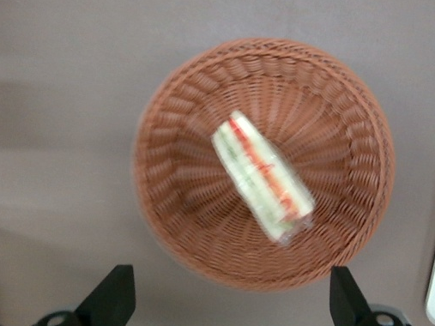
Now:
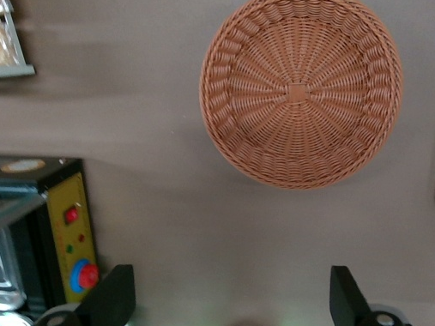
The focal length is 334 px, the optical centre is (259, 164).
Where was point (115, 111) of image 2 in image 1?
[27, 168]
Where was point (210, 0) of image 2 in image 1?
[159, 43]
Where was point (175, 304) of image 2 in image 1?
out of view
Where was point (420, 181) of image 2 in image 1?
[407, 281]
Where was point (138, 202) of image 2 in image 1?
[50, 284]
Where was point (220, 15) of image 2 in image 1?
[170, 63]
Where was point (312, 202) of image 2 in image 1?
[274, 297]
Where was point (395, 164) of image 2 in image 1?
[378, 259]
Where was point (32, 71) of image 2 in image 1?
out of view
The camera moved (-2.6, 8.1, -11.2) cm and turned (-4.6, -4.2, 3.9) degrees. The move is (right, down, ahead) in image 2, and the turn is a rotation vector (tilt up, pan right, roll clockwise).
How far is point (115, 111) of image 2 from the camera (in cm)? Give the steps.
Same point in image 1: (27, 168)
Lens distortion: small
With the camera's turn undone = (27, 168) rotated by (4.6, 4.2, -3.9) degrees = (61, 156)
Parallax in x = 61 - 115 = -54 px
Pixels from centre = 61 - 259 = -198 px
Depth = (focal length × move right - pixels from centre × move ahead) / parallax = (334 × (-2.6) - (-198) × (-11.2)) / (-54) = (-868.4 - 2217.6) / (-54) = -3086 / (-54) = 57.1 cm
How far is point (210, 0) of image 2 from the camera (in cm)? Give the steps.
Same point in image 1: (159, 43)
Lens distortion: small
With the camera's turn undone = (159, 43) rotated by (4.6, 4.2, -3.9) degrees = (173, 21)
Parallax in x = 173 - 210 = -37 px
Pixels from centre = 173 - 259 = -86 px
Depth = (focal length × move right - pixels from centre × move ahead) / parallax = (334 × (-2.6) - (-86) × (-11.2)) / (-37) = (-868.4 - 963.2) / (-37) = -1831.6 / (-37) = 49.5 cm
